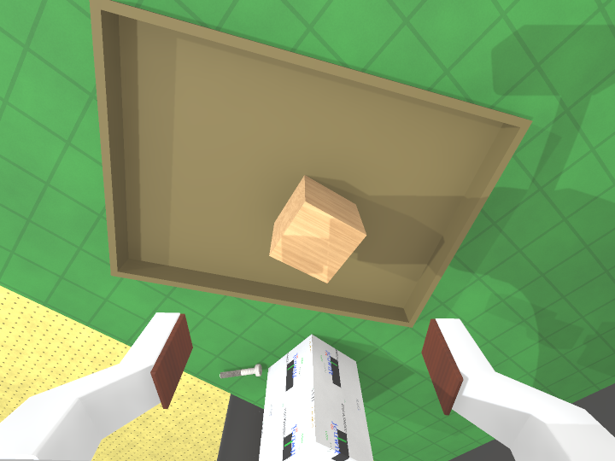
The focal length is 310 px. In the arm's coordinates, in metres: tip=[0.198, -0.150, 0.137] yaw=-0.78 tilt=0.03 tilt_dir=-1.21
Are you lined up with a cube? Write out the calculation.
Cube: pixel (316, 230)
Going straight down, the gripper lands at: (305, 238)
Gap right in the picture ≈ 0.007 m
Gap up in the picture ≈ 0.006 m
Picture right, in the arm's axes = (cos(yaw), sin(yaw)) = (cos(-0.78), sin(-0.78)) = (0.711, -0.703)
Picture up, in the arm's axes = (-sin(yaw), cos(yaw)) = (0.703, 0.711)
Move = gap right × picture right + gap up × picture up = 0.007 × (0.711, -0.703) + 0.006 × (0.703, 0.711) = (0.009, -0.001) m
New position = tip + move = (0.198, -0.150) + (0.009, -0.001) = (0.207, -0.151) m
Distance to move = √(0.009² + (-0.001)²) = 0.009 m
Lined up (within 0.02 m)? 0.009 < 0.02, so yes
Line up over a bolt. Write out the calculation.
Bolt: pixel (243, 372)
Going straight down, the gripper lands at: (305, 238)
Gap right in the picture ≈ -0.062 m
Gap up in the picture ≈ -0.182 m
Picture right, in the arm's axes = (cos(yaw), sin(yaw)) = (cos(-0.78), sin(-0.78)) = (0.711, -0.703)
Picture up, in the arm's axes = (-sin(yaw), cos(yaw)) = (0.703, 0.711)
Move = gap right × picture right + gap up × picture up = -0.062 × (0.711, -0.703) + (-0.182) × (0.703, 0.711) = (-0.172, -0.086) m
New position = tip + move = (0.198, -0.150) + (-0.172, -0.086) = (0.026, -0.236) m
Distance to move = √((-0.172)² + (-0.086)²) = 0.192 m
Lined up to begin with (within 0.02 m)? 0.192 ≥ 0.02, so no
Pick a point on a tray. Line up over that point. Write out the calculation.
Tray: pixel (249, 148)
Going straight down, the gripper lands at: (305, 238)
Gap right in the picture ≈ -0.037 m
Gap up in the picture ≈ 0.043 m
Picture right, in the arm's axes = (cos(yaw), sin(yaw)) = (cos(-0.78), sin(-0.78)) = (0.711, -0.703)
Picture up, in the arm's axes = (-sin(yaw), cos(yaw)) = (0.703, 0.711)
Move = gap right × picture right + gap up × picture up = -0.037 × (0.711, -0.703) + 0.043 × (0.703, 0.711) = (0.004, 0.057) m
New position = tip + move = (0.198, -0.150) + (0.004, 0.057) = (0.202, -0.093) m
Distance to move = √(0.004² + 0.057²) = 0.057 m
Lined up to begin with (within 0.02 m)? 0.057 ≥ 0.02, so no
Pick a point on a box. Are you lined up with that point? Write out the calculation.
Box: pixel (314, 407)
Going straight down, the gripper lands at: (305, 238)
Gap right in the picture ≈ 0.008 m
Gap up in the picture ≈ -0.136 m
Picture right, in the arm's axes = (cos(yaw), sin(yaw)) = (cos(-0.78), sin(-0.78)) = (0.711, -0.703)
Picture up, in the arm's axes = (-sin(yaw), cos(yaw)) = (0.703, 0.711)
Move = gap right × picture right + gap up × picture up = 0.008 × (0.711, -0.703) + (-0.136) × (0.703, 0.711) = (-0.090, -0.102) m
New position = tip + move = (0.198, -0.150) + (-0.090, -0.102) = (0.108, -0.252) m
Distance to move = √((-0.090)² + (-0.102)²) = 0.136 m
Lined up (within 0.02 m)? 0.136 ≥ 0.02, so no
